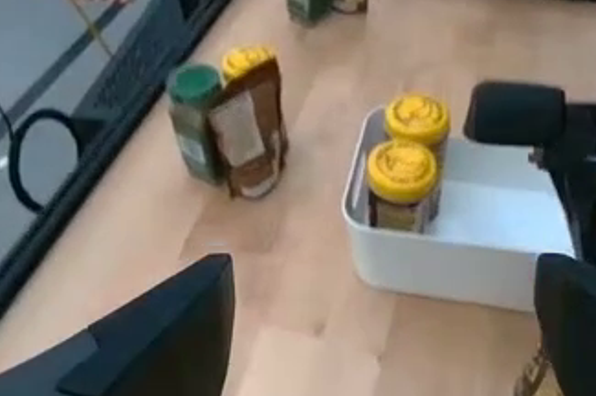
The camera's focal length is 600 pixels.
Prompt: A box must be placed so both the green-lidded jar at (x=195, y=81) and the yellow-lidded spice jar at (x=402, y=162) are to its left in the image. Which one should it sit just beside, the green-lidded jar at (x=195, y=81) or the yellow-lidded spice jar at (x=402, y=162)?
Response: the yellow-lidded spice jar

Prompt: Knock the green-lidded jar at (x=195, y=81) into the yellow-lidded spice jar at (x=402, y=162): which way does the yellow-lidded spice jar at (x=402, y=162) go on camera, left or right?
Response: right

